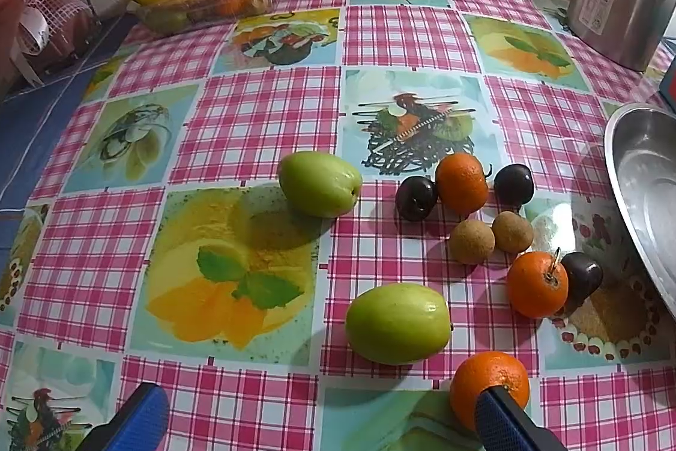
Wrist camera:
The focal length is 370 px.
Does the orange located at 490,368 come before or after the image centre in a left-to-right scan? after
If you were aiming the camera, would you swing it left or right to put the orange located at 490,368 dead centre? right
